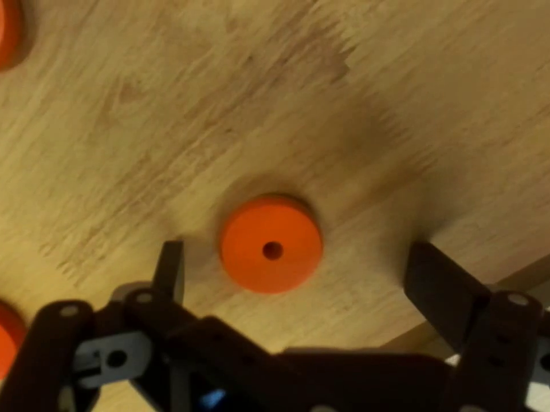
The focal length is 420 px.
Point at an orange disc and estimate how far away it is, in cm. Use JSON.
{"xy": [269, 236], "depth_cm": 14.7}
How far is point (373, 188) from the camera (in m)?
0.15
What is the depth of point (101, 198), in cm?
15.6
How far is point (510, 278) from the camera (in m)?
0.16
